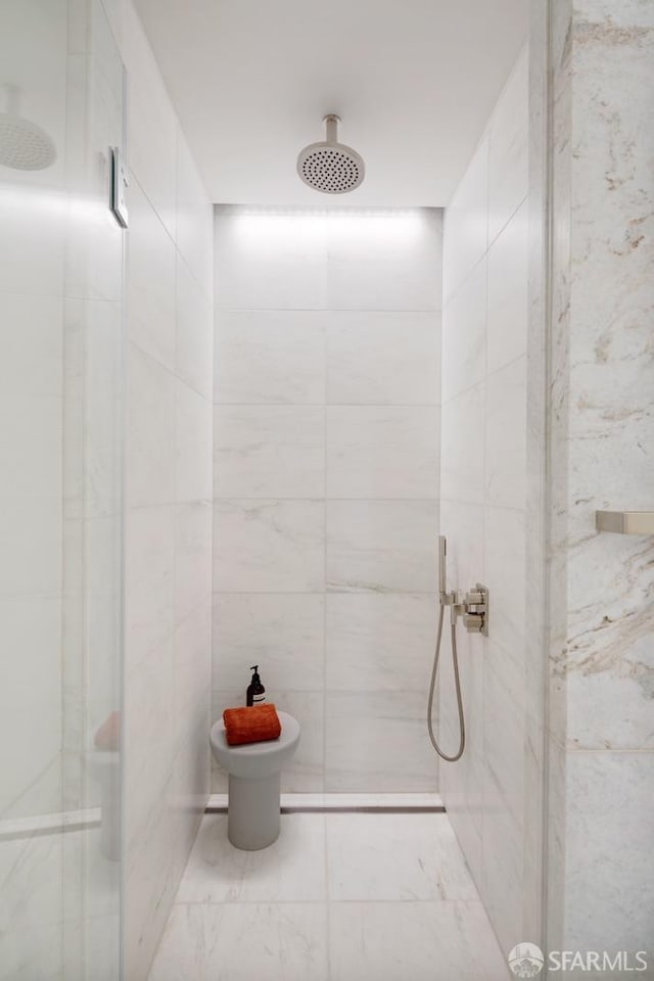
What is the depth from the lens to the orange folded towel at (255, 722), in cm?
179.2
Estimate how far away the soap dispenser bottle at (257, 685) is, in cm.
200.2
